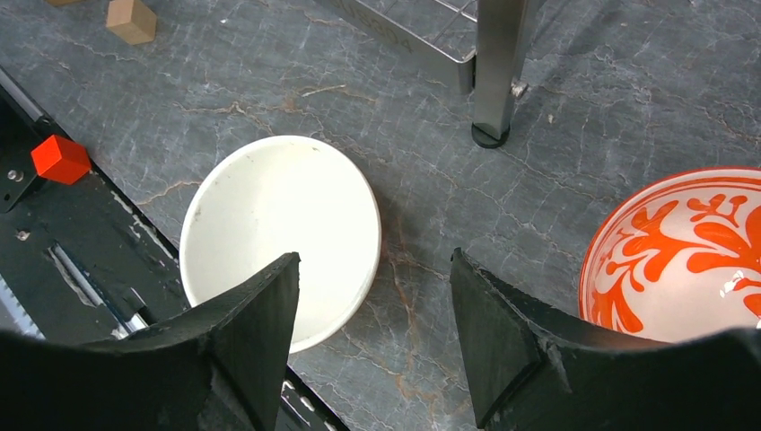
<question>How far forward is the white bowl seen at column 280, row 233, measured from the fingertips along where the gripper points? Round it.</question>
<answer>7 centimetres from the fingertips.</answer>
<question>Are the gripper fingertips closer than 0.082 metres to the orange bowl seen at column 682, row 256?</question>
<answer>No</answer>
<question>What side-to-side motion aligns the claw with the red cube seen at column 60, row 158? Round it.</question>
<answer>Maybe 25 centimetres to the left.</answer>
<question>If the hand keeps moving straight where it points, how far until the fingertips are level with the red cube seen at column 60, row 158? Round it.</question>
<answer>I'd say 14 centimetres.</answer>
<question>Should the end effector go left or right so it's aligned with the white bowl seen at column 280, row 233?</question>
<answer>Easy: left.</answer>
